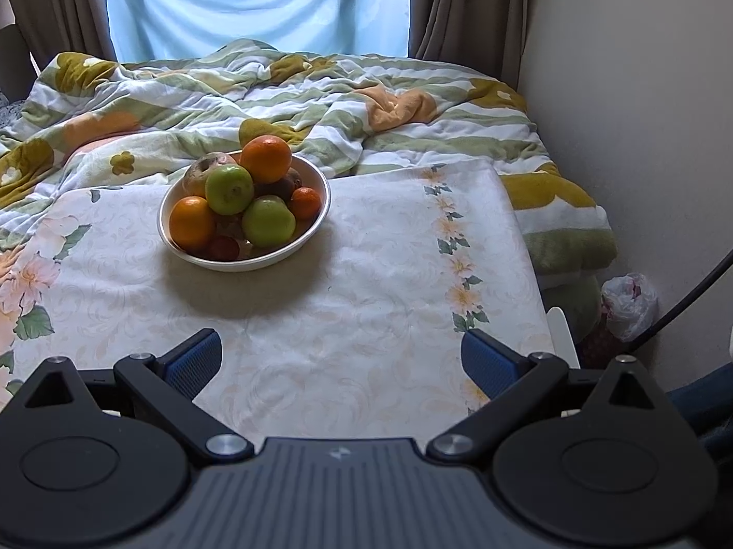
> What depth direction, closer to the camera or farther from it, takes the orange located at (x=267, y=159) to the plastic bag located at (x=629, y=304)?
Farther.
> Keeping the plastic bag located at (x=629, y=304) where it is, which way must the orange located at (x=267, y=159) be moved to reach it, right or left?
Right.
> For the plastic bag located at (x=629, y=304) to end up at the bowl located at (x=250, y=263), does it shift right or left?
Left.
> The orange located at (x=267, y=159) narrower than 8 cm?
Yes.
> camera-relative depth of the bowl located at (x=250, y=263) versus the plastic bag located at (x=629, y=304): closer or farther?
Closer.
